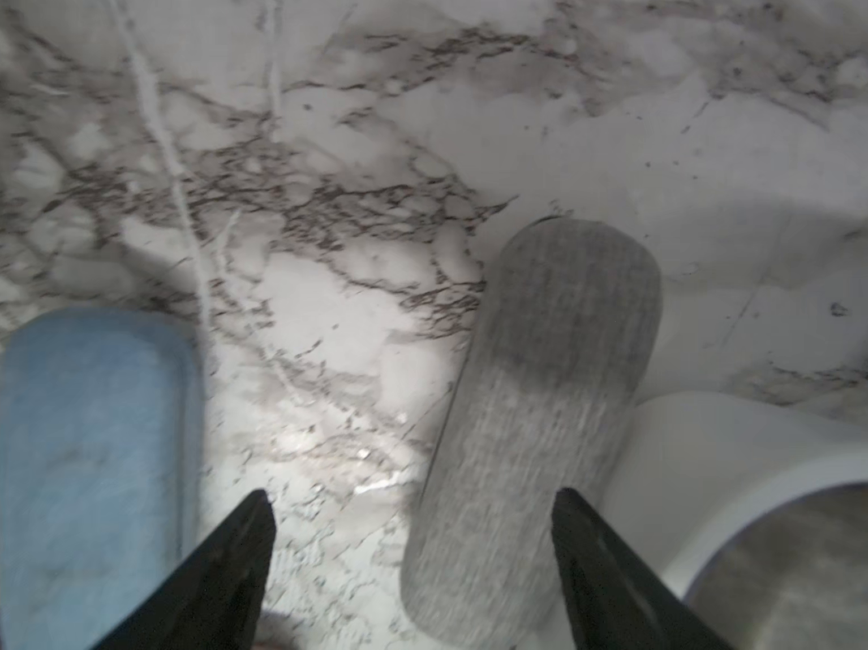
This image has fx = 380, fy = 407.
**Where does the grey case at (541, 419) sit laterally compared with the fingertips (inches)?**
right 1.6

**The grey case at (541, 419) — how far ahead of the fingertips along the approach axis (inches)? Leave out the unit.**
1.4

